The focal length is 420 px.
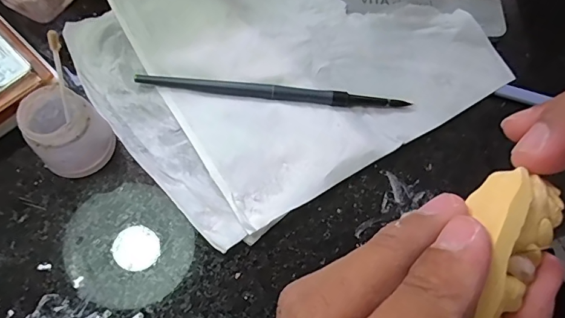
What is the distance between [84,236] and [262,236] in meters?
0.09

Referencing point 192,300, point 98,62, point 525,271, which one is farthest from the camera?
point 98,62

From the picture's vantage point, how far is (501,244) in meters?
0.10

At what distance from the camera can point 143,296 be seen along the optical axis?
209 millimetres

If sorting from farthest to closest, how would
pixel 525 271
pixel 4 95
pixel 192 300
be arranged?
pixel 4 95, pixel 192 300, pixel 525 271

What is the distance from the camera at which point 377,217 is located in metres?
0.23

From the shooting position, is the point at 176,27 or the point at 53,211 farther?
the point at 176,27

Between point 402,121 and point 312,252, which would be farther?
point 402,121

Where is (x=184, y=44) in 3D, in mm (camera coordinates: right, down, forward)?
(-62, -73, 266)

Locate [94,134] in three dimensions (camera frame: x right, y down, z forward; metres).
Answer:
(-0.105, -0.014, 0.232)

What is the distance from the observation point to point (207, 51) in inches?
10.46

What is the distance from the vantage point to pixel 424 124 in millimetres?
251

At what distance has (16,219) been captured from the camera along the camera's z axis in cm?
22.2

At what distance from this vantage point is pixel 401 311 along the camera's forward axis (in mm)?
86

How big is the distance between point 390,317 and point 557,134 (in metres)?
0.07

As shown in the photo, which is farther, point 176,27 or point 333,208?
point 176,27

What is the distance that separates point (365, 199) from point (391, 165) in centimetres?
2.7

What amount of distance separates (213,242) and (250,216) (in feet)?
0.08

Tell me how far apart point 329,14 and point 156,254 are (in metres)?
0.19

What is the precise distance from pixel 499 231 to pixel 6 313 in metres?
0.22

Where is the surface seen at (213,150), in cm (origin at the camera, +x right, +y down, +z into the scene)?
(-3.9, -0.5, 23.7)

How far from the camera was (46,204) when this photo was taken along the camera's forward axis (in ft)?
0.74

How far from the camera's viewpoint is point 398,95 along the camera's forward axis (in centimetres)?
26.0
